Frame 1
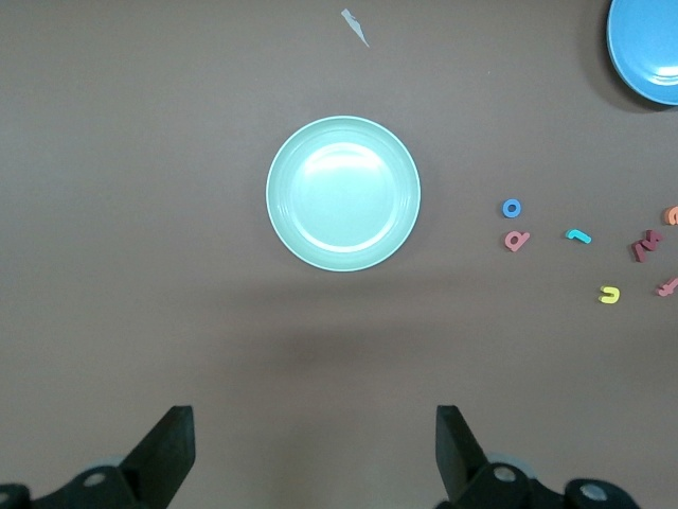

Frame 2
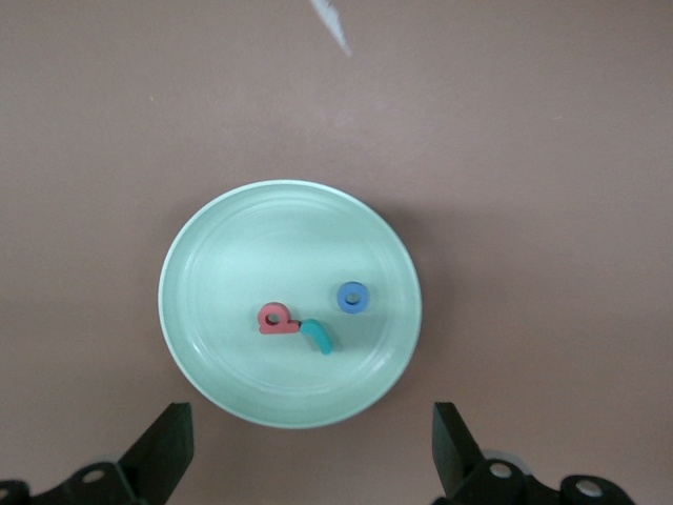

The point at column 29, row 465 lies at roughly 36.8 cm from the camera.
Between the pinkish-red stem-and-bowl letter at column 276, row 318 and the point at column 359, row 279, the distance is 7.5 cm.
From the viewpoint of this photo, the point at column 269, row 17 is 29.0 cm away.
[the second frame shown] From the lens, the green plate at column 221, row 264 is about 31.9 cm away.
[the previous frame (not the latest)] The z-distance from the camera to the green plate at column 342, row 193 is 54.6 cm.
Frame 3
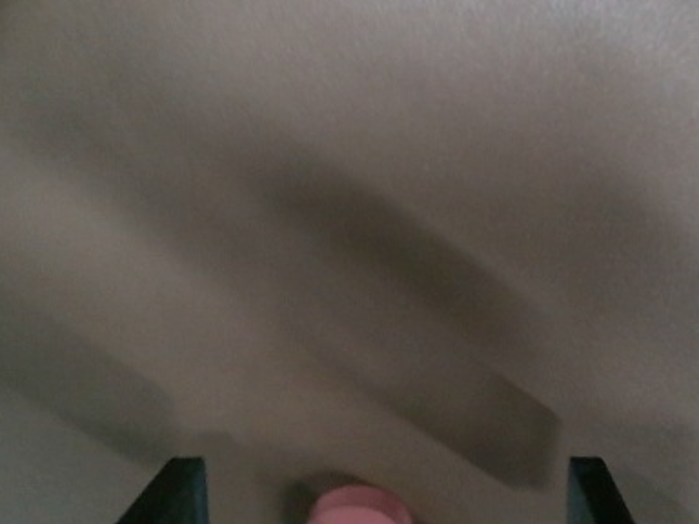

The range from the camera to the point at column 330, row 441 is 16.5 cm.
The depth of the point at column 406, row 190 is 14.3 cm.
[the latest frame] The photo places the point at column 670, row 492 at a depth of 15.5 cm.
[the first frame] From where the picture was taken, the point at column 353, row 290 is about 57.2 cm away.
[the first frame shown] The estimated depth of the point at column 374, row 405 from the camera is 59.8 cm.
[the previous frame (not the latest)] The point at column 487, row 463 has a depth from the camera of 10.8 cm.
